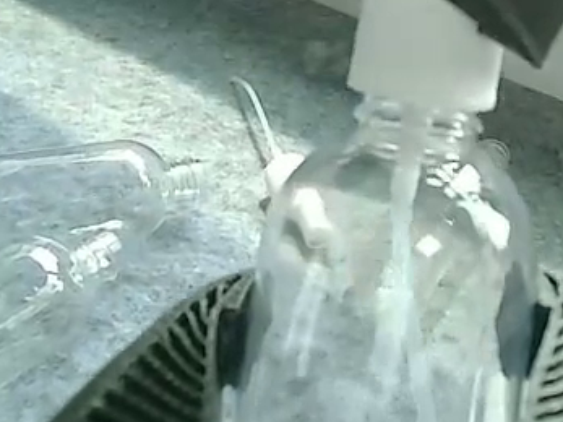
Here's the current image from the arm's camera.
Query: Work out how far the spot at pixel (163,101) is from the camera's viewpoint.
Result: Looking through the camera, the spot at pixel (163,101) is about 406 millimeters away.
Query: Work out how far the spot at pixel (395,263) is from the camera's viewpoint.
Result: Looking through the camera, the spot at pixel (395,263) is about 101 millimeters away.
Query: Work out how far the spot at pixel (10,203) is from the camera's viewpoint.
Result: Looking through the camera, the spot at pixel (10,203) is about 317 millimeters away.
Query: Work out how far the spot at pixel (434,177) is from the camera's viewpoint.
Result: Looking through the camera, the spot at pixel (434,177) is about 100 millimeters away.
Query: Work out how far the spot at pixel (75,372) is from the camera's viewpoint.
Result: Looking through the camera, the spot at pixel (75,372) is about 262 millimeters away.
Query: Work out how far the spot at pixel (273,88) is from the camera's viewpoint.
Result: Looking through the camera, the spot at pixel (273,88) is about 432 millimeters away.
